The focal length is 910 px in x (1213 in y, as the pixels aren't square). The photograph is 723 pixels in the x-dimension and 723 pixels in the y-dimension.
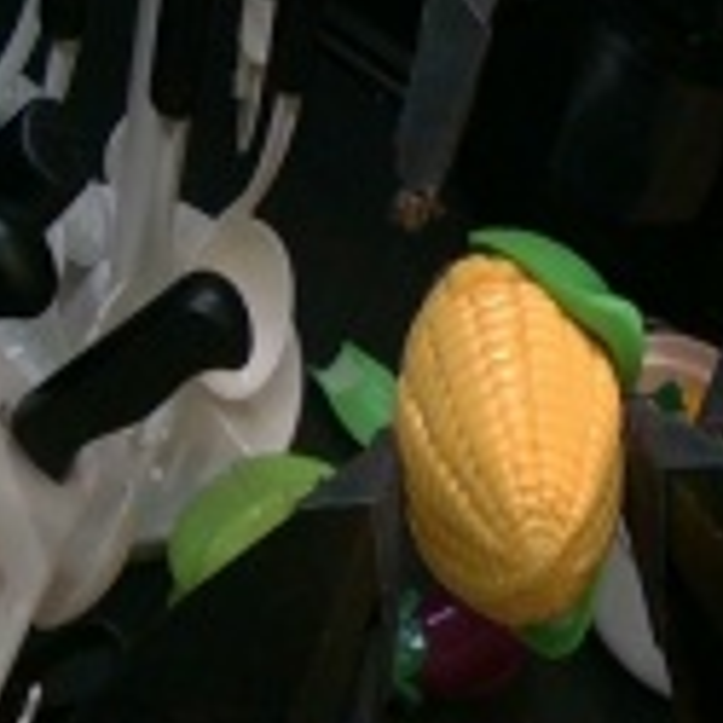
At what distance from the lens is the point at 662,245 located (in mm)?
399

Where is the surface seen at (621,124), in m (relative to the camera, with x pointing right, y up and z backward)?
(0.111, 0.076, -0.376)

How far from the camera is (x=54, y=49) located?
22.2 centimetres

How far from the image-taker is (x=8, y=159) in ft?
0.45

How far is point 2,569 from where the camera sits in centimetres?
16.8

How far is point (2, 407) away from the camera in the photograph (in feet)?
0.58

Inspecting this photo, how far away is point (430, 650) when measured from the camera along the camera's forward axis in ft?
0.85

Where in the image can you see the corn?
(523, 448)

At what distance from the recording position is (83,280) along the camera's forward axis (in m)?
0.26

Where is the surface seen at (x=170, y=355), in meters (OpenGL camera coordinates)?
(-0.032, 0.001, -0.163)

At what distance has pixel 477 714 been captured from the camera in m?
0.27
